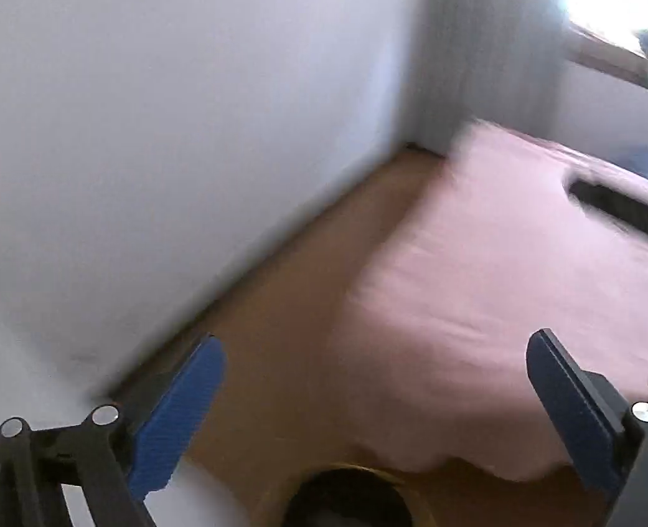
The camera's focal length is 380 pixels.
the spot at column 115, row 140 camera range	663 millimetres
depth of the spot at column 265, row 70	1022 millimetres
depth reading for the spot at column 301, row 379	1083 millimetres
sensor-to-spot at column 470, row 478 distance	801 millimetres
